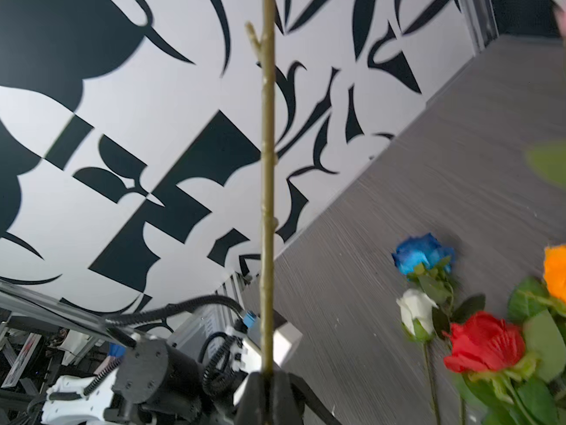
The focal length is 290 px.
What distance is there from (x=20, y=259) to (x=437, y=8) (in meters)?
0.942

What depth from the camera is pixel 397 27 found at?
57.7 cm

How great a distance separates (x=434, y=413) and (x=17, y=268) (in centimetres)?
76.5

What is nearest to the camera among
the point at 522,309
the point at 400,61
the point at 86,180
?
the point at 522,309

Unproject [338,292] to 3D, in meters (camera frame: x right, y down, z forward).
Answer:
(0.098, 0.136, 0.527)

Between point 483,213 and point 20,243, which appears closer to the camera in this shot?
point 483,213

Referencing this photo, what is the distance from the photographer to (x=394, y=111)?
2.190 ft

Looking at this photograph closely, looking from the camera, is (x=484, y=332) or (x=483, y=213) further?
(x=483, y=213)

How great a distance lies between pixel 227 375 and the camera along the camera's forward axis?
308 mm

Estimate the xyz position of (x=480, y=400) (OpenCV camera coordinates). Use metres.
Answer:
(0.206, 0.184, 0.312)

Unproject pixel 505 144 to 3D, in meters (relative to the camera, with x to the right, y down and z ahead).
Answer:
(0.340, -0.097, 0.469)

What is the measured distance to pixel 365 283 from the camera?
19.82 inches

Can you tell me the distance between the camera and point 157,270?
67.7 cm

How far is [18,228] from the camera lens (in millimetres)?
527

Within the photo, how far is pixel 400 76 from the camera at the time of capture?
2.067 feet

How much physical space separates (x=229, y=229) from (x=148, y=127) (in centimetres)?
27.3

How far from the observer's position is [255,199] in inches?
26.27

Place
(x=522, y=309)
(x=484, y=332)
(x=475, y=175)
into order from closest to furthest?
(x=484, y=332) → (x=522, y=309) → (x=475, y=175)

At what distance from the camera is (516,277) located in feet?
1.234

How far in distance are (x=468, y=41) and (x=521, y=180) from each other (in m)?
0.362

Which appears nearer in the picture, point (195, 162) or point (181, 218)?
point (195, 162)

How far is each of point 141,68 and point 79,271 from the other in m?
0.427

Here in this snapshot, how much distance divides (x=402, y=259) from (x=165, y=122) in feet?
1.477
